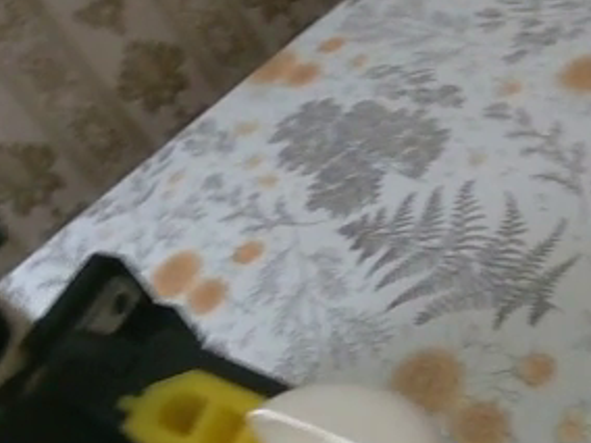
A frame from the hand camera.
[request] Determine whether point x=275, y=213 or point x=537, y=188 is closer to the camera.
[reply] point x=537, y=188
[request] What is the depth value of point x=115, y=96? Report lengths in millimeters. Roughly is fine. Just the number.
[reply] 738
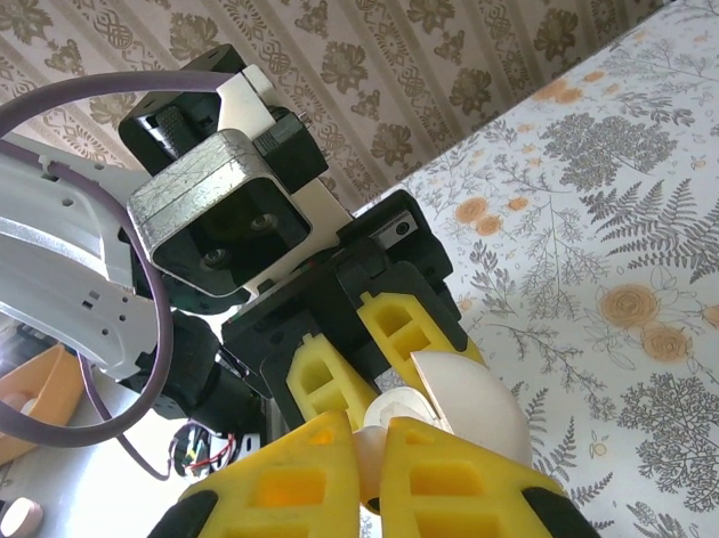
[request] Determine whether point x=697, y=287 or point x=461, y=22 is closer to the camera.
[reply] point x=697, y=287
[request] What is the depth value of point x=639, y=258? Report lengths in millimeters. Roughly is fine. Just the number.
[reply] 365
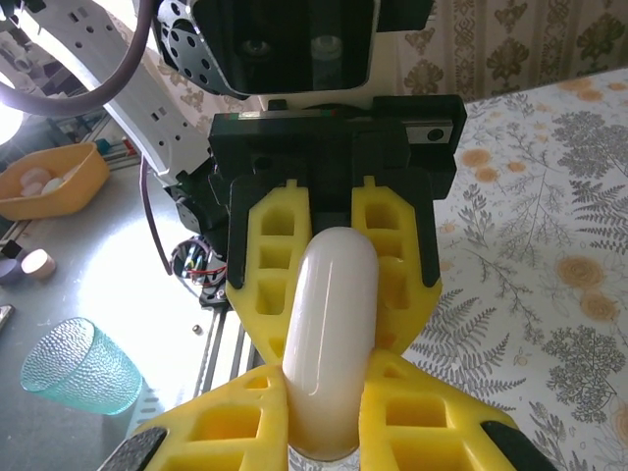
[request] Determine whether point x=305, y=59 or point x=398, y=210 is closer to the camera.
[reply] point x=305, y=59
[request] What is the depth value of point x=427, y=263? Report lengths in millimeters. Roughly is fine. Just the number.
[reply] 117
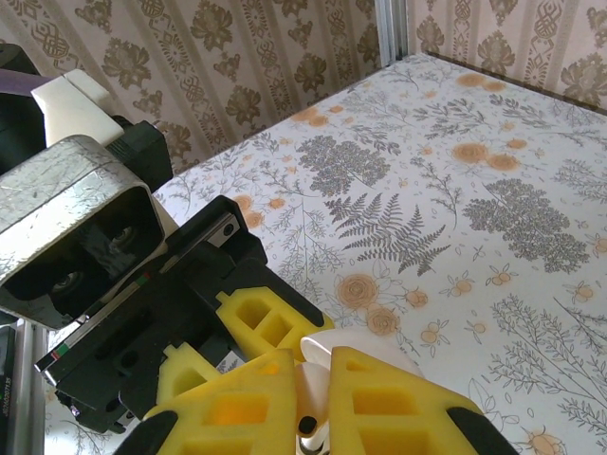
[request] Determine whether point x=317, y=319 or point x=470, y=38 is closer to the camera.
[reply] point x=317, y=319
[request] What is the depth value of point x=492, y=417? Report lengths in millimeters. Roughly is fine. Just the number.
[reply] 266
